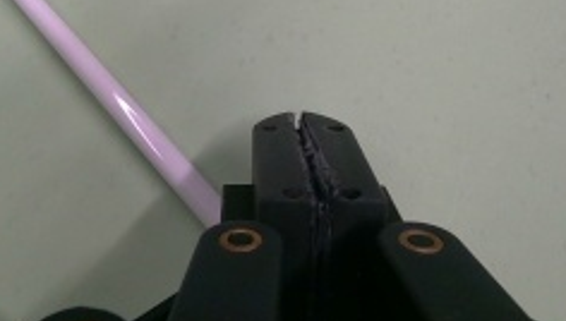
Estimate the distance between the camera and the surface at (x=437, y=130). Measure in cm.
Roughly 12.8 cm
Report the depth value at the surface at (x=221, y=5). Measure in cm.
Roughly 12.8 cm
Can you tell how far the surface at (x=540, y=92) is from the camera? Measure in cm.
Roughly 13.7 cm
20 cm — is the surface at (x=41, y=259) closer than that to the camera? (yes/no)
Yes
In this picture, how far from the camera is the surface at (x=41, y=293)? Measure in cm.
Roughly 10.2 cm
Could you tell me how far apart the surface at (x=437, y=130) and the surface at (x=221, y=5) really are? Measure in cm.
Roughly 6.1 cm
